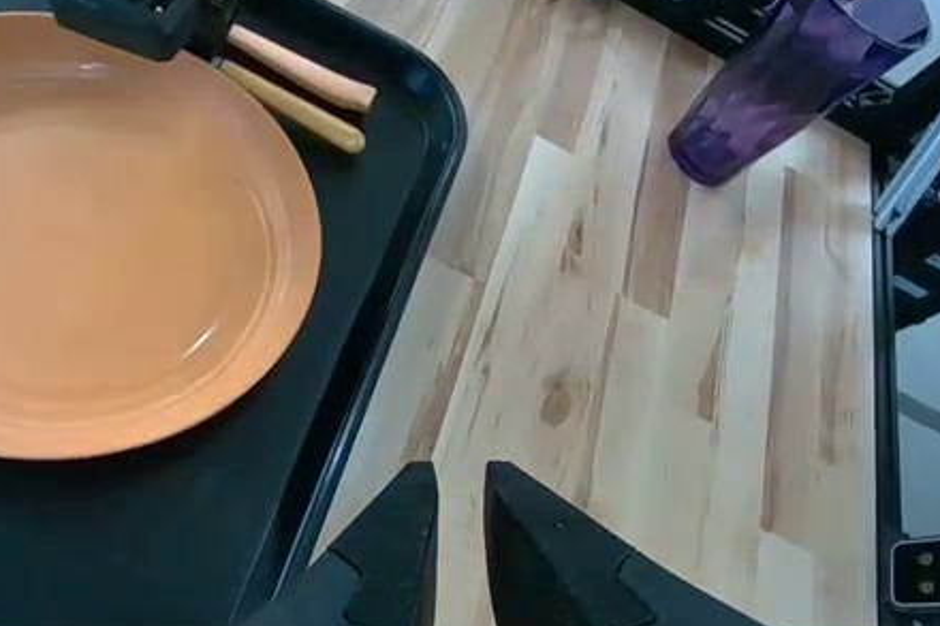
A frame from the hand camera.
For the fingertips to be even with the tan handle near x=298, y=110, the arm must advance 37 centimetres.
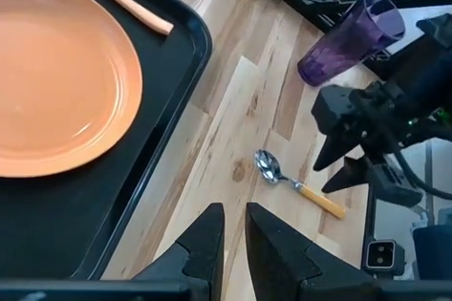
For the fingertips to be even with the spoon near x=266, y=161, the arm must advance 34 centimetres.
